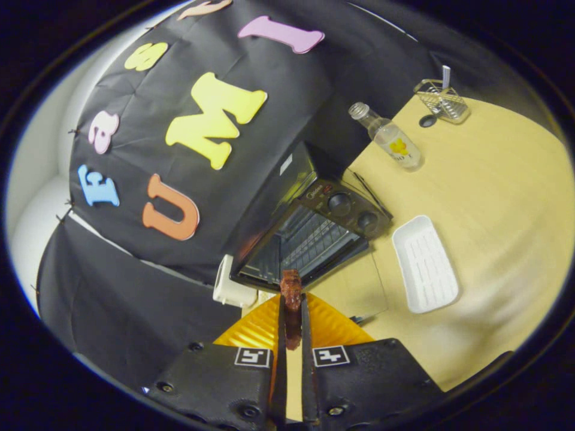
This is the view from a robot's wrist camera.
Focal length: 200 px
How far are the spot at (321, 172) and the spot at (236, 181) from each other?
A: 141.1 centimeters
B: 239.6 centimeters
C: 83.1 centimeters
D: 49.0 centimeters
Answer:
D: 49.0 centimeters
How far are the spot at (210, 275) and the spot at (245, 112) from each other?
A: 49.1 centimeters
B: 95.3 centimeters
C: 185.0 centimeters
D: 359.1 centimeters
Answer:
B: 95.3 centimeters
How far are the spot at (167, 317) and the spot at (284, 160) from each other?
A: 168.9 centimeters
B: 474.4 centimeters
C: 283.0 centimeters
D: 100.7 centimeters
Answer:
D: 100.7 centimeters
